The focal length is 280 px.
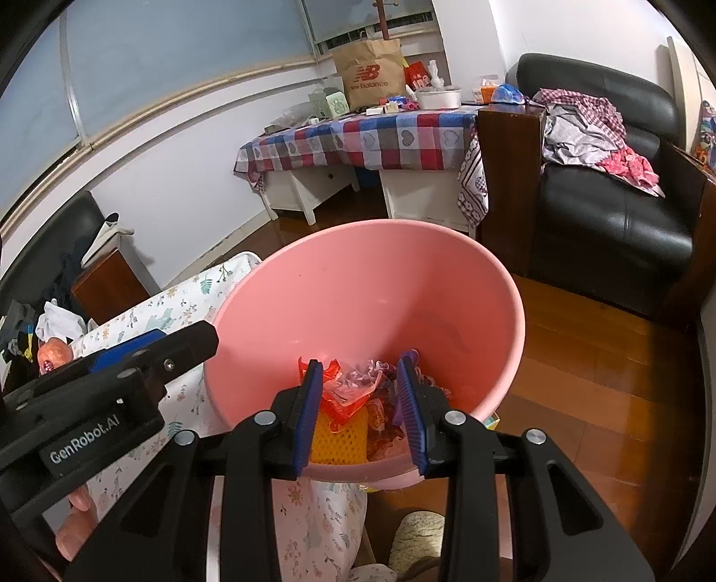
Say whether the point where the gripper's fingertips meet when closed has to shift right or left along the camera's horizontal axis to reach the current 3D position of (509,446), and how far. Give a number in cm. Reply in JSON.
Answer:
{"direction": "right", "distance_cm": 4.6}

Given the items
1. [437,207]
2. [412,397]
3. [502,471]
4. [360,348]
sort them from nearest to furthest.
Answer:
[502,471], [412,397], [360,348], [437,207]

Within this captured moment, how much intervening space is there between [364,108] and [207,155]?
2.857 feet

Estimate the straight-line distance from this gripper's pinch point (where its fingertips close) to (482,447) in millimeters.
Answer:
74

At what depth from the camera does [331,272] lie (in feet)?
0.918

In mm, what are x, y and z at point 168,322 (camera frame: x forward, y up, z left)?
(288, -34, 243)

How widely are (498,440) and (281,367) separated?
224 millimetres

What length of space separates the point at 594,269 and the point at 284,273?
0.836 meters

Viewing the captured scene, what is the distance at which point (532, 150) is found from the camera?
543 mm

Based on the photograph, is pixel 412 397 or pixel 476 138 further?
pixel 476 138

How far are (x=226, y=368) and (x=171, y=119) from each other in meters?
1.458

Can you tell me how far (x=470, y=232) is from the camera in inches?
36.73

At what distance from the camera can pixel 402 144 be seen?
81.3cm

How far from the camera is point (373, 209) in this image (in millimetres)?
1420

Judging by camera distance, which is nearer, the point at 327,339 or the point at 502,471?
the point at 502,471

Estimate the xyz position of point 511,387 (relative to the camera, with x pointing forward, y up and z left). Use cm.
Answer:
(57.9, -22.8, -37.4)

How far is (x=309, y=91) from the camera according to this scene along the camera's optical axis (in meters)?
1.525

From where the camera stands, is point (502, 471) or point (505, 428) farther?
point (505, 428)

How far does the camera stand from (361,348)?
34.8cm

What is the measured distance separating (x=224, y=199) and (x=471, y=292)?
157.0cm

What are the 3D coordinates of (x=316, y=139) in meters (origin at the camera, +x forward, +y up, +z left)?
(1.005, 0.643, 0.178)

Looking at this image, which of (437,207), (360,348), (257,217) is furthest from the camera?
(257,217)

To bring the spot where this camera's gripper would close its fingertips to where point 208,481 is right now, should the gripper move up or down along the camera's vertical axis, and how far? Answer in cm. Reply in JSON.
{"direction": "down", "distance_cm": 2.2}

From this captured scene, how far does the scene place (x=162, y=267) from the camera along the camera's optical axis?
4.007ft

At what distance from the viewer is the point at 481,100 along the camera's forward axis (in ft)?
2.751

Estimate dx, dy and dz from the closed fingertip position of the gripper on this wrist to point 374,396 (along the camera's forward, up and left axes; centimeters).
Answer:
(17.1, -7.9, -1.6)

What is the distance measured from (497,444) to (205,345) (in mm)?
128
